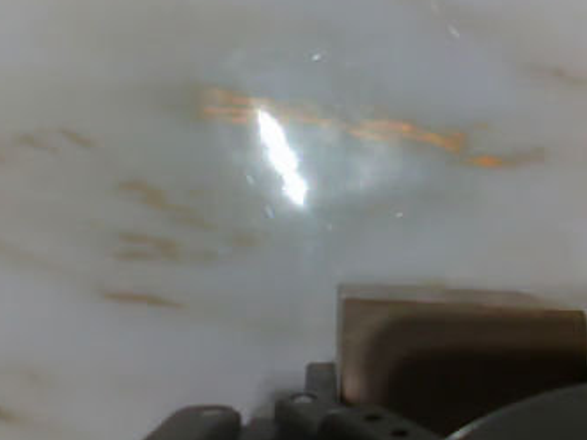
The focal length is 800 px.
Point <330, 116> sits 29.1 cm from the camera.
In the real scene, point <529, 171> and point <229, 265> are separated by 11.3 cm, point to point.
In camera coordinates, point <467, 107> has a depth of 28.8 cm.
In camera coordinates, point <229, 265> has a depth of 29.3 cm.
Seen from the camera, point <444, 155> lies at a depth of 28.8 cm.
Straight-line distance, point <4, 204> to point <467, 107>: 17.4 cm.
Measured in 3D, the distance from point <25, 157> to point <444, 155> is 15.4 cm.
